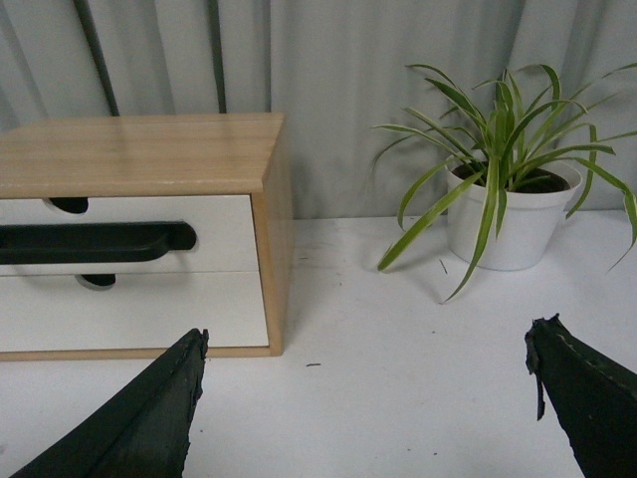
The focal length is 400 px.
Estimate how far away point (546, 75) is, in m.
0.565
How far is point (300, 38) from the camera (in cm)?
54.9
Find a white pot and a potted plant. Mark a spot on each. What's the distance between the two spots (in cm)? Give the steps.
White pot: at (533, 214), depth ≈ 50.9 cm
Potted plant: at (505, 163), depth ≈ 53.7 cm
Difference across the image ≈ 7.5 cm
Depth difference = 53.7 - 50.9 = 2.8 cm
Distance = √(difference across the image² + depth difference²) = √(7.5² + 2.8²) = 8.0 cm
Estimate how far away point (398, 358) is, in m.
0.436
